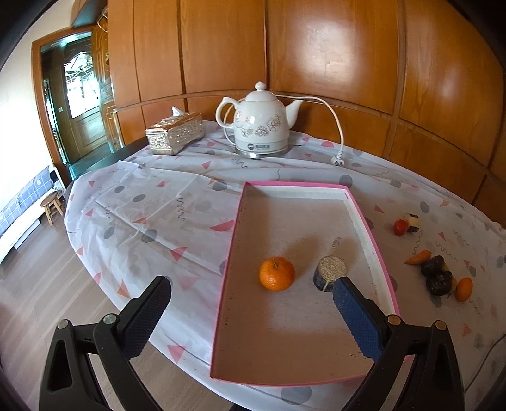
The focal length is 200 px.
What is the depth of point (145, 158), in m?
0.54
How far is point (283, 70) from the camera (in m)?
0.44
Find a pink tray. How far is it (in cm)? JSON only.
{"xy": [288, 337], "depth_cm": 17.0}
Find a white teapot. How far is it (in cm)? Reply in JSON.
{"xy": [262, 123], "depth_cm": 42.7}
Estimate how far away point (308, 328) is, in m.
0.18
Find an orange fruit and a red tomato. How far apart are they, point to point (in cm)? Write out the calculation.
Orange fruit: at (276, 276), depth ≈ 19.3 cm
Red tomato: at (401, 227), depth ≈ 26.6 cm
Offset in the image plane ≈ 24.1 cm
Depth offset = 26.6 − 19.3 = 7.3 cm
Total distance = √(offset in the image plane² + depth offset²) = √(24.1² + 7.3²) = 25.2 cm
